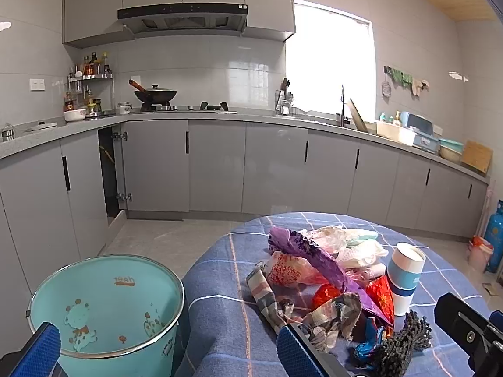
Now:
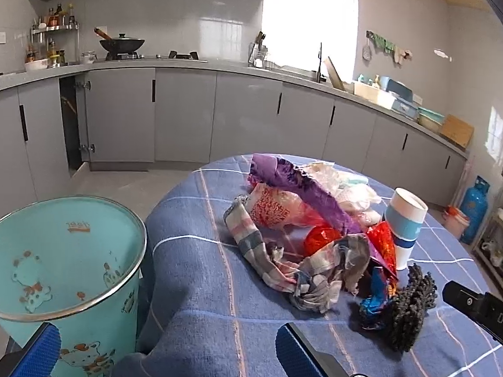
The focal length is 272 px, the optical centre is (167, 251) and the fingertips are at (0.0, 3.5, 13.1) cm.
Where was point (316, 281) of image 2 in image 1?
[315, 332]
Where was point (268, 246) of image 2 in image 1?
[282, 303]
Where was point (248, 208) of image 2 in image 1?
[266, 272]
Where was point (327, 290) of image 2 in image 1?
[325, 338]
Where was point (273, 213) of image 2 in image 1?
[287, 275]
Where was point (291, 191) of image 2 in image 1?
[302, 256]
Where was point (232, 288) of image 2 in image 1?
[249, 338]
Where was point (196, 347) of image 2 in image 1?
out of view
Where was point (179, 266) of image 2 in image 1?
[209, 321]
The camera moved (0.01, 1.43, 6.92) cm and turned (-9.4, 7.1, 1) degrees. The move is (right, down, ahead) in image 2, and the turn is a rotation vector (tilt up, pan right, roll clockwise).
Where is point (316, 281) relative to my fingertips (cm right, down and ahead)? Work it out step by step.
In image 1: (315, 332)
Lens distortion: too large to triangulate
Estimated depth ≈ 19.1 cm
Right of the camera ≈ 11.8 cm
Down from the camera ≈ 2.5 cm
Offset = (right, down, depth) − fingertips = (11.8, 2.5, 19.1) − (0.0, 3.5, 13.1) = (11.8, -1.0, 6.0) cm
Would closing now pinch that exact spot? no
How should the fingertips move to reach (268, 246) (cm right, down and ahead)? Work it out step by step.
In image 1: (282, 303)
Lens distortion: too large to triangulate
Estimated depth ≈ 26.3 cm
Right of the camera ≈ 10.3 cm
Down from the camera ≈ -0.5 cm
Offset = (right, down, depth) − fingertips = (10.3, -0.5, 26.3) − (0.0, 3.5, 13.1) = (10.3, -4.0, 13.2) cm
Would closing now pinch that exact spot? no
